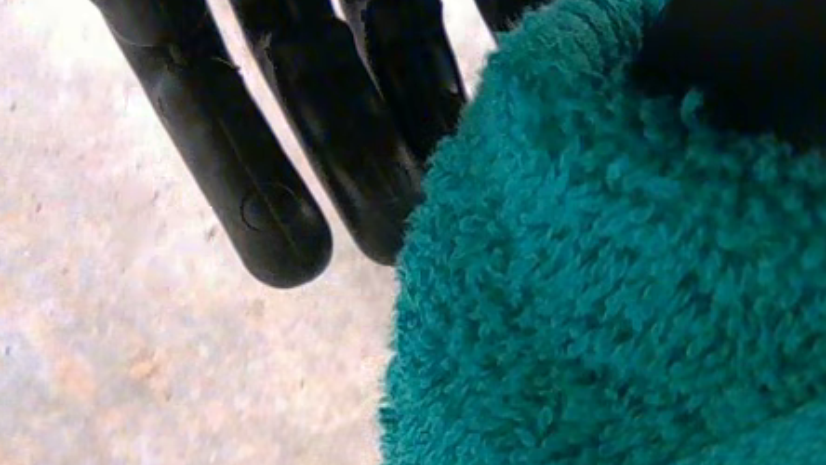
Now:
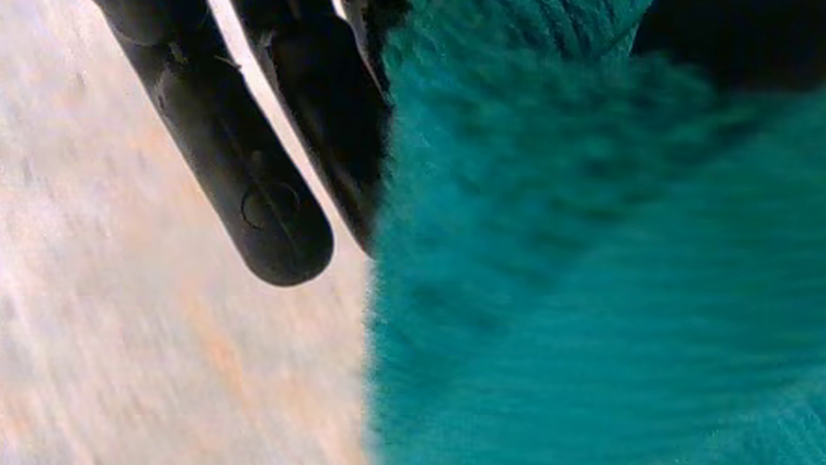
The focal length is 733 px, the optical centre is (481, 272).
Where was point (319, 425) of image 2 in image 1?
[22, 317]
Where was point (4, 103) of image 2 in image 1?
out of view
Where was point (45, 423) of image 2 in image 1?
out of view
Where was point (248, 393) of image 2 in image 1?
out of view
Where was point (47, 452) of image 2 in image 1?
out of view
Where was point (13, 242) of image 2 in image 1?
out of view
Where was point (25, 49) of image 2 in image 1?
out of view
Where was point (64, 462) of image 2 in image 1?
out of view
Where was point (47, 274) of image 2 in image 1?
out of view
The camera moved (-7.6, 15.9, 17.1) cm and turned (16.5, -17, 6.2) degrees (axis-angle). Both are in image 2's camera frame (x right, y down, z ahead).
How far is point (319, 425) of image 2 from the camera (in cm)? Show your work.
Match in image 1: (22, 317)
Lens distortion: small
With the camera's turn undone = (22, 317) rotated by (-16.5, 17, -6.2) degrees = (283, 556)
Disparity in y = 556 − 425 = 131 px
Pixels from centre = 556 − 272 = 284 px
Depth = (focal length × move down − pixels from centre × move ahead) / disparity = (733 × 15.9 − 284 × 17.1) / 131 = (11654.7 − 4856.4) / 131 = 6798.3 / 131 = 51.9 cm
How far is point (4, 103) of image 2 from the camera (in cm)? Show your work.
Match in image 1: out of view, so can't triangulate
Depth ≈ 61.0 cm
